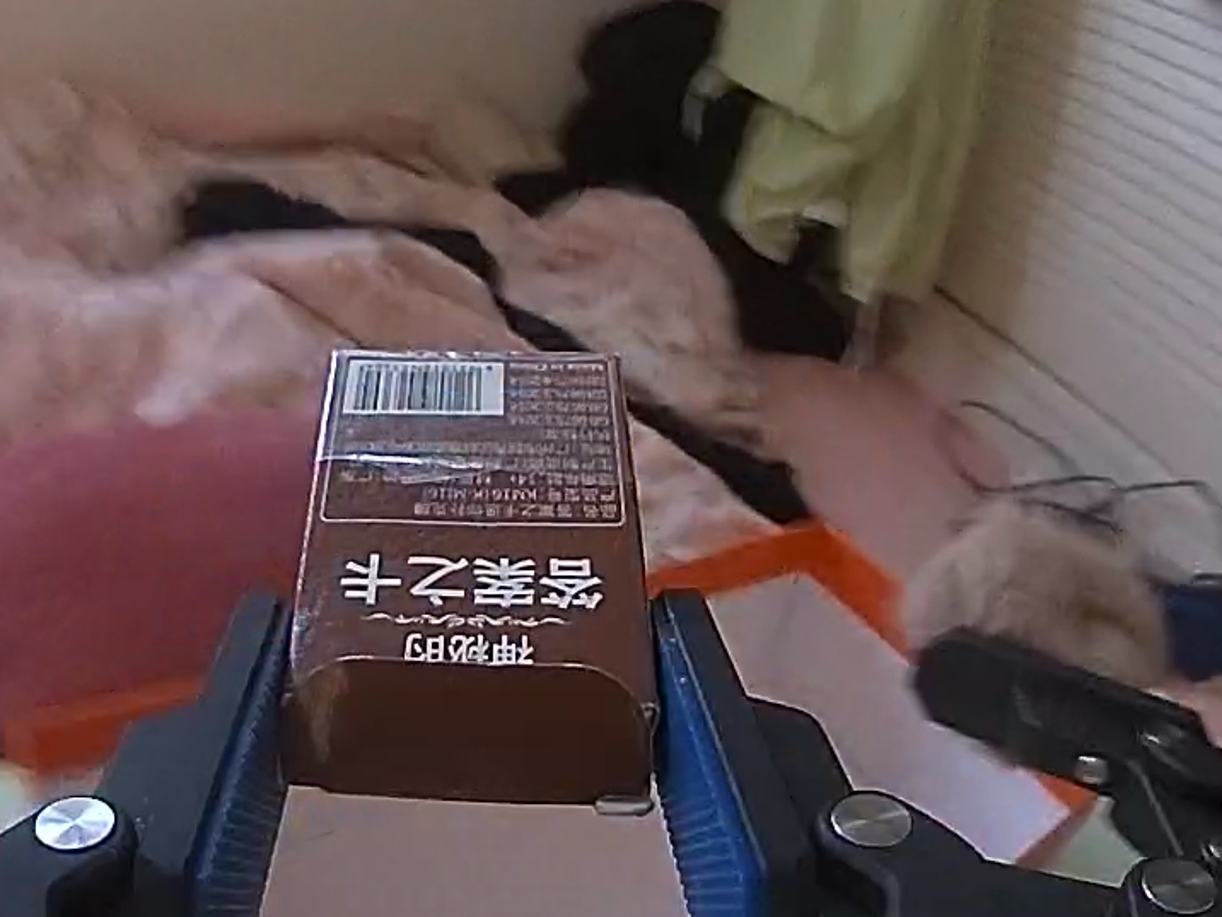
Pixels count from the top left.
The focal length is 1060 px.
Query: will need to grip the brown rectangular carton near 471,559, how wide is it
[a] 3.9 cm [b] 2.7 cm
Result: [a] 3.9 cm
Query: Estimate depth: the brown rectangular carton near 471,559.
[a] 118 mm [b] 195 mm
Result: [a] 118 mm
